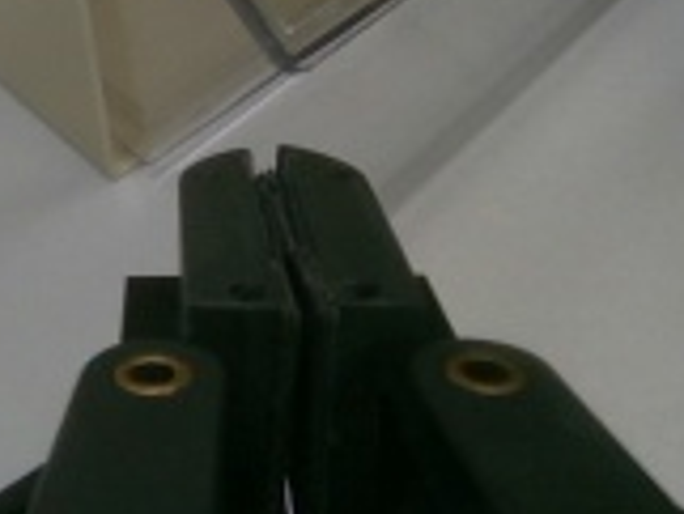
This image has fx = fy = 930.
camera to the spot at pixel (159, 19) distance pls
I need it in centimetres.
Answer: About 24.6cm.
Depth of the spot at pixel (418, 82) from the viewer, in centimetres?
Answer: About 31.6cm.
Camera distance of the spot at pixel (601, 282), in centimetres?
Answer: About 28.5cm.
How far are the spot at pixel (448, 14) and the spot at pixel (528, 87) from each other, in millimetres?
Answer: About 40mm.
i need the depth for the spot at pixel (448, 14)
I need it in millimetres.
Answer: About 339mm.
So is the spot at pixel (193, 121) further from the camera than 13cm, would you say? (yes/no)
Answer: Yes.
